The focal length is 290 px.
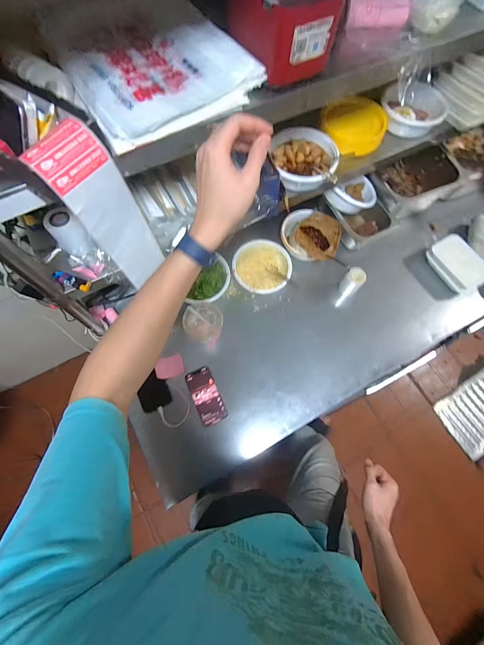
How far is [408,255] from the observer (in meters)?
0.974

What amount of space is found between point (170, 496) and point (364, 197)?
994mm

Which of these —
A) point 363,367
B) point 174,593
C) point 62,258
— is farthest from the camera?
point 363,367

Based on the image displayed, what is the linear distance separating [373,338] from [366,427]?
97.0 centimetres

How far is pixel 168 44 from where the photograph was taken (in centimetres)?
46.7

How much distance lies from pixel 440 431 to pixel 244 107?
1.792m

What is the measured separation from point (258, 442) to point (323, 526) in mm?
261

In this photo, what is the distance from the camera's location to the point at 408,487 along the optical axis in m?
1.550

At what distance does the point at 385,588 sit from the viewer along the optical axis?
500mm

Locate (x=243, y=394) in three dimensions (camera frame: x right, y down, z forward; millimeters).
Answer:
(5, 201, 834)

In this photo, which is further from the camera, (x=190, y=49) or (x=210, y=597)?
(x=190, y=49)

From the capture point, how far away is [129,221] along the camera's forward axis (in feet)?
1.422

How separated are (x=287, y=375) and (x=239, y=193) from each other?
617 mm

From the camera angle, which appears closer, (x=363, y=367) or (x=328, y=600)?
(x=328, y=600)

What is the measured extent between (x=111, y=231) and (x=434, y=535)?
1.884 m

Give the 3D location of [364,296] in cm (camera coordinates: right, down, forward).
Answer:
(37.9, -8.0, 90.7)

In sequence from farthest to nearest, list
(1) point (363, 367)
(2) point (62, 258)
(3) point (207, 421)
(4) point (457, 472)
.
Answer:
(4) point (457, 472) → (1) point (363, 367) → (3) point (207, 421) → (2) point (62, 258)

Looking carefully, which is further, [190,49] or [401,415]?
[401,415]

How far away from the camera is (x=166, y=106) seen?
1.366 feet

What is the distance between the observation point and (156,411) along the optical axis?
759 mm

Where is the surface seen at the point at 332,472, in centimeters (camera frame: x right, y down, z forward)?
(25.3, 42.0, 83.7)

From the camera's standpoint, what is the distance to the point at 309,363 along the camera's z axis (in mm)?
858

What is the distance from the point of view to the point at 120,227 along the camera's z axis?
42.9 centimetres
